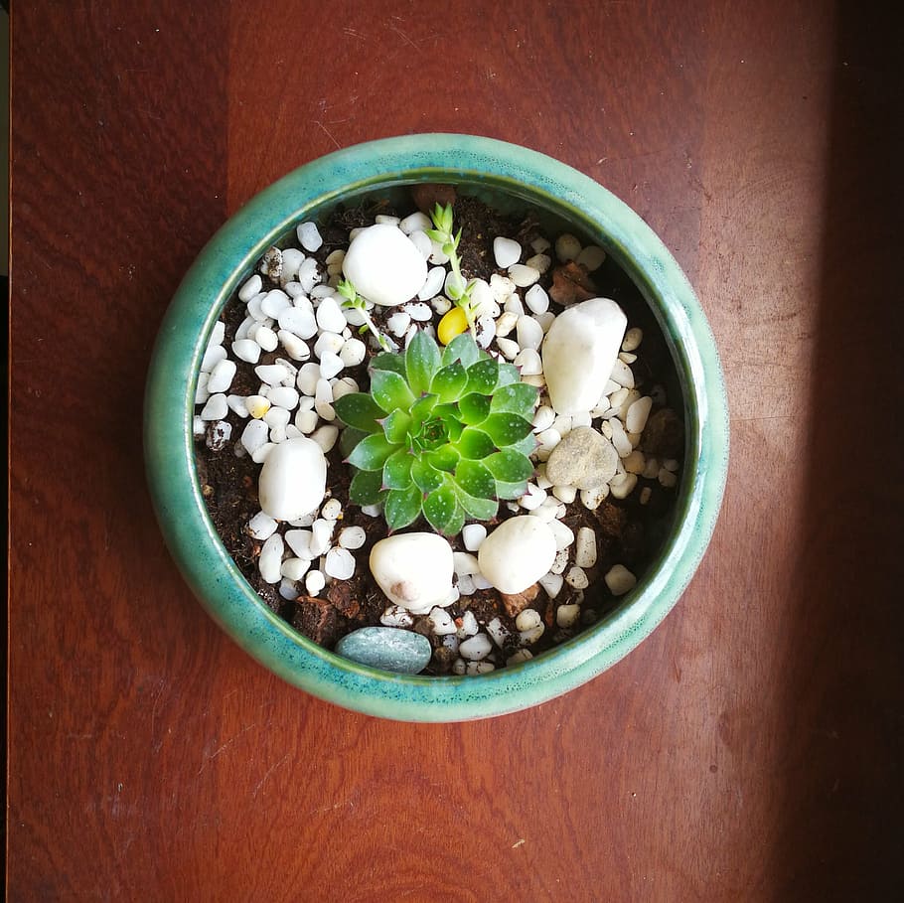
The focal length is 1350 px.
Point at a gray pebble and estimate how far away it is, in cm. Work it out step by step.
Pixel: (386, 649)
Opposite edges: (337, 643), (430, 655)
Size in the image = √((430 − 337)² + (655 − 643)²) = 94 px
Real size ≈ 3.0 cm
Depth = focal length × real size ÷ size in the image = 1350 × 3.0 ÷ 94 = 43.1 cm
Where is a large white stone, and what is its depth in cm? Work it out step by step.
Pixel: (582, 354)
Opposite edges: (560, 413), (602, 298)
Size in the image = √((602 − 560)² + (413 − 298)²) = 122 px
Real size ≈ 3.8 cm
Depth = focal length × real size ÷ size in the image = 1350 × 3.8 ÷ 122 = 42.0 cm
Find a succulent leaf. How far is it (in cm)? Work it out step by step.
Pixel: (421, 362)
Opposite edges: (418, 394), (423, 331)
Size in the image = √((423 − 418)² + (394 − 331)²) = 63 px
Real size ≈ 1.9 cm
Depth = focal length × real size ÷ size in the image = 1350 × 1.9 ÷ 63 = 40.7 cm
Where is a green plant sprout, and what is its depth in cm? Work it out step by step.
Pixel: (439, 433)
Opposite edges: (352, 479), (534, 387)
Size in the image = √((534 − 352)² + (479 − 387)²) = 204 px
Real size ≈ 5.9 cm
Depth = focal length × real size ÷ size in the image = 1350 × 5.9 ÷ 204 = 39.0 cm
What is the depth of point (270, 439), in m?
0.427
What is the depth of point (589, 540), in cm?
43.3
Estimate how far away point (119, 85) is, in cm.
46.0
